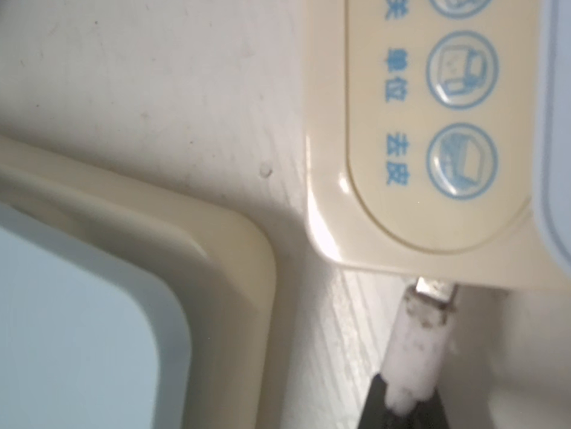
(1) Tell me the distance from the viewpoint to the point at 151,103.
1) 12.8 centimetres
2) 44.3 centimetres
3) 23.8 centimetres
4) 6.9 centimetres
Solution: 1
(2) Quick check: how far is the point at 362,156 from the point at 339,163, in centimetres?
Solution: 0.5 centimetres
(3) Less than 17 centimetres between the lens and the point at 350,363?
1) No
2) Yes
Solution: 2
